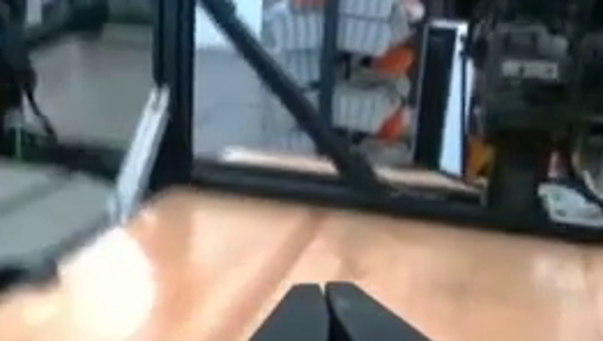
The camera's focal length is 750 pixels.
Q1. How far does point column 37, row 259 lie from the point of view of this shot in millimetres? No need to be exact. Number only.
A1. 597

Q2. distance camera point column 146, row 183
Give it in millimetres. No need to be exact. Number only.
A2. 756

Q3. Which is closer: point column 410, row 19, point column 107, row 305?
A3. point column 107, row 305

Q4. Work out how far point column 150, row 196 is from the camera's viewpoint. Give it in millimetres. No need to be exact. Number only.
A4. 778

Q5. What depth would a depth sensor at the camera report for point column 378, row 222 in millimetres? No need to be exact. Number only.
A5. 750

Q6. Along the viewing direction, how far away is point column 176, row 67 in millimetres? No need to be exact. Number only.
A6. 768

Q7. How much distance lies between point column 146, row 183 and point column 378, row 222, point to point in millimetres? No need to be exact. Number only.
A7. 238

